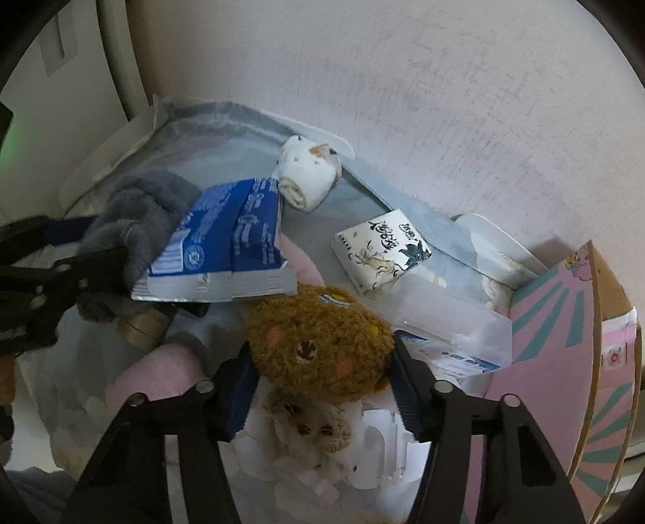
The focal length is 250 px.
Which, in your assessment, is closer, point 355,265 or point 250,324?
point 250,324

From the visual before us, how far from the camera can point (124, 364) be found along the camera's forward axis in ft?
0.478

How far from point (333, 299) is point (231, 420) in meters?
0.065

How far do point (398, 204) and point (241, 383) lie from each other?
0.210m

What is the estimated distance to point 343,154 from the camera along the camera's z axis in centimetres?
22.2

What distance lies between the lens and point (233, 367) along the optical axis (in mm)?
86

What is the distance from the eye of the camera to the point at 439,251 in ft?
0.722

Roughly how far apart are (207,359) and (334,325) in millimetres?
117

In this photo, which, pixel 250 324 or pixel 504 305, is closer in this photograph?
pixel 250 324

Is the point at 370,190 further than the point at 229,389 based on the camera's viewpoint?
Yes

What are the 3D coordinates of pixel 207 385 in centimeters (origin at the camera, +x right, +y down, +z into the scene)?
(-4.0, 4.0, 7.4)

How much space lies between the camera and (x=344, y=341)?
0.093 meters

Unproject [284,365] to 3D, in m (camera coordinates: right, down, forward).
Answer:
(-0.014, 0.037, 0.091)

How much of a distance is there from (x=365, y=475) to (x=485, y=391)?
0.129m

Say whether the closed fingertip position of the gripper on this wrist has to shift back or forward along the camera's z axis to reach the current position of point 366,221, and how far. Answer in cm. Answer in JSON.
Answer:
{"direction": "forward", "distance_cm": 9.0}

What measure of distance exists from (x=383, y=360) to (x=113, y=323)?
0.215m

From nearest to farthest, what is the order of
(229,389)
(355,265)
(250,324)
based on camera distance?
(229,389) < (250,324) < (355,265)

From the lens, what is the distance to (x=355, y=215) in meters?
0.220

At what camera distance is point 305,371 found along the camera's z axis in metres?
0.090

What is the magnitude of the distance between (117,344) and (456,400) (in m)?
0.234

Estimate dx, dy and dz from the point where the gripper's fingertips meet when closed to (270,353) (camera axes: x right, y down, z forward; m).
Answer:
(-0.021, -0.004, -0.037)

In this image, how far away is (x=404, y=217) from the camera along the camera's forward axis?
8.38 inches

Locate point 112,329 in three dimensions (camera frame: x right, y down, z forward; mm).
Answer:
(-181, 51, 154)

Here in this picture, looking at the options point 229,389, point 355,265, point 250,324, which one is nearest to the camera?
point 229,389

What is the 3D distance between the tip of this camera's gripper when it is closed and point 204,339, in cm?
9.6

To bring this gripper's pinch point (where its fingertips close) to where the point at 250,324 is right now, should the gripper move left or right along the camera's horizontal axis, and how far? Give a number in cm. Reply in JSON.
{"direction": "left", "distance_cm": 3.1}

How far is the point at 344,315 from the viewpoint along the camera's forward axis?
0.098 m
